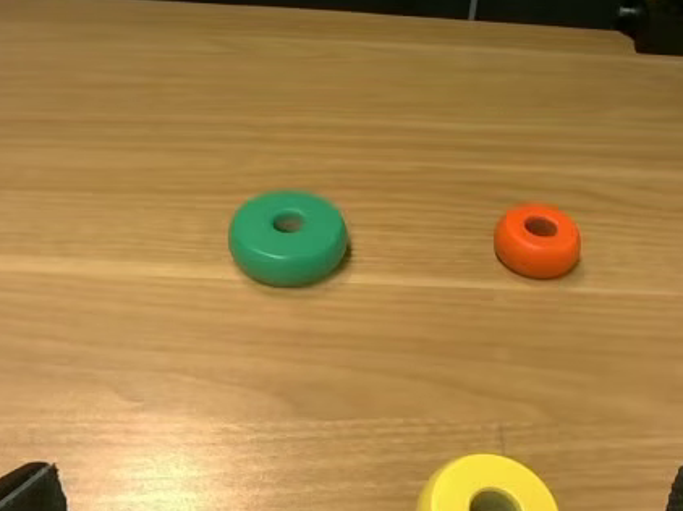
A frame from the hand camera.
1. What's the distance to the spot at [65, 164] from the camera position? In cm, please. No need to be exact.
~38 centimetres
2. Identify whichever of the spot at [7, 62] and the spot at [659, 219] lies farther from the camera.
the spot at [7, 62]
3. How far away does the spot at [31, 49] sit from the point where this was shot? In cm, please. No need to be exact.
~49 centimetres
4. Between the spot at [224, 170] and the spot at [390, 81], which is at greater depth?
the spot at [390, 81]
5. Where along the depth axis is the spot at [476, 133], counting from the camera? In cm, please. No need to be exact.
~43 centimetres
